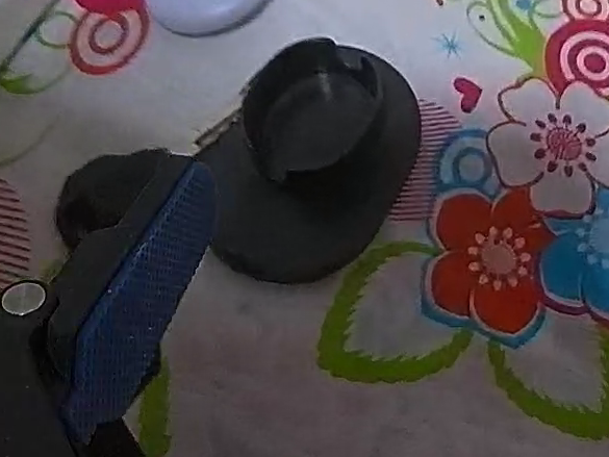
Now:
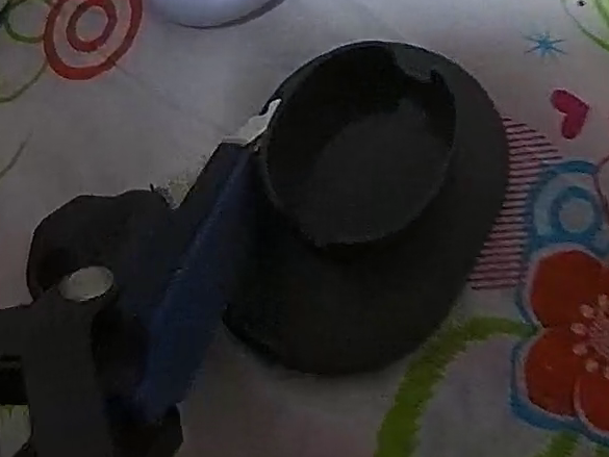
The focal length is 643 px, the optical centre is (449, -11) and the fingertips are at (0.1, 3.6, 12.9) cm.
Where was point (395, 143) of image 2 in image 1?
[336, 109]
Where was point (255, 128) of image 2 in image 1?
[234, 105]
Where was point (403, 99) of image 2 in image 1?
[339, 78]
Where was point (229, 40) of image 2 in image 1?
[216, 44]
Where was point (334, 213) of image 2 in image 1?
[291, 157]
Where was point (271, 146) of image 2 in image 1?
[245, 116]
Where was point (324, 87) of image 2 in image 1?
[285, 70]
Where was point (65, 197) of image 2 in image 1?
[88, 158]
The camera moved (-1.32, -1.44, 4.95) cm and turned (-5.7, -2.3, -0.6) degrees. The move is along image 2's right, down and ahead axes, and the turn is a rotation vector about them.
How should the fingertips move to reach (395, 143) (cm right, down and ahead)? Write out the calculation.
Match in image 1: (336, 109)
Lens distortion: small
Without the rotation = (336, 109) rotated by (5.7, 2.3, 0.6) degrees = (363, 42)
Disparity in y = 42 − 143 = -101 px
Pixels from centre = 42 − (-11) = 53 px
Depth = (focal length × move down − pixels from centre × move ahead) ÷ disparity = (643 × (-1.44) − 53 × 4.95) ÷ (-101) = (-925.92 − 262.35) ÷ (-101) = -1188.27 ÷ (-101) = 11.8 cm
Right of the camera = (x − centre x) × depth ÷ focal length = (395 − 449) × 11.8 ÷ 643 = -1.0 cm
Down from the camera = (y − centre y) × depth ÷ focal length = (143 − (-11)) × 11.8 ÷ 643 = 2.8 cm
From the fingertips = (right, down, depth) − fingertips = (-1.0, 2.8, 11.8) − (0.1, 3.6, 12.9) = (-1.1, -0.8, -1.1) cm
Between the fingers? maybe
